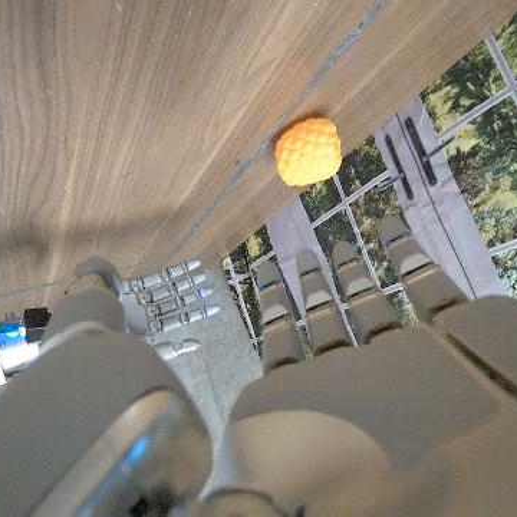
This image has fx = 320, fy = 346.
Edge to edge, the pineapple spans 9.5 centimeters.
